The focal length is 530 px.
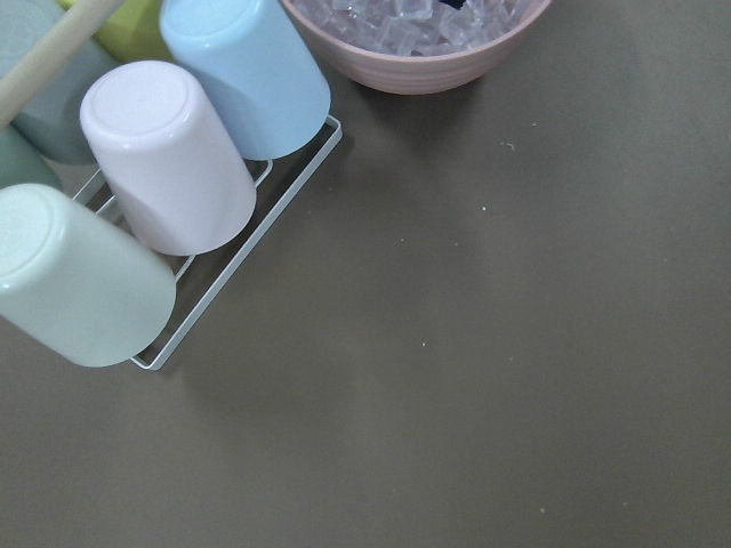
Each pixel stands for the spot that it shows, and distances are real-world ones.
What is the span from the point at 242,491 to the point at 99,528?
96 millimetres

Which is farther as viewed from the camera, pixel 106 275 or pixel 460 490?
pixel 460 490

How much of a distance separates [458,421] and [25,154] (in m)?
0.31

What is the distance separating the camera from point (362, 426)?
355 mm

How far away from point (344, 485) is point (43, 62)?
291mm

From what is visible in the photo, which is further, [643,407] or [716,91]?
[716,91]

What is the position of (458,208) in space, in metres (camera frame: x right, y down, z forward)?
(0.068, -0.051, 0.390)

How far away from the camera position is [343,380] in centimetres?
36.3

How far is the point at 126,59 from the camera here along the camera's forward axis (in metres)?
0.30

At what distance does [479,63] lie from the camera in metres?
0.33

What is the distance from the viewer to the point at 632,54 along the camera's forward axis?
0.41 meters

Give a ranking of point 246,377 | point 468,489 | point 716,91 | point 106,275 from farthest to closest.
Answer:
point 716,91 > point 246,377 > point 468,489 > point 106,275

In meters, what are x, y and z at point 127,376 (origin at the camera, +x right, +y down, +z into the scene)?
(-0.166, 0.069, 0.370)

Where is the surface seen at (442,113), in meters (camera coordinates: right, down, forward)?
(0.059, -0.126, 0.409)

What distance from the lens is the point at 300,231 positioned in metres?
0.39

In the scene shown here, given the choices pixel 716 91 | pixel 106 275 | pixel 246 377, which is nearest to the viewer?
pixel 106 275

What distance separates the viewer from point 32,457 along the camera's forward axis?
359 millimetres

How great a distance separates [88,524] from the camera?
0.35 metres

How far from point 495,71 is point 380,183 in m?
0.13

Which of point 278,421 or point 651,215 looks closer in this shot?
point 278,421

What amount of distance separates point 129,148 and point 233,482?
8.78 inches

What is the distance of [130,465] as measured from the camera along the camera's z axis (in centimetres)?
35.5

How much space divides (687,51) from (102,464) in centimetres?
52.8
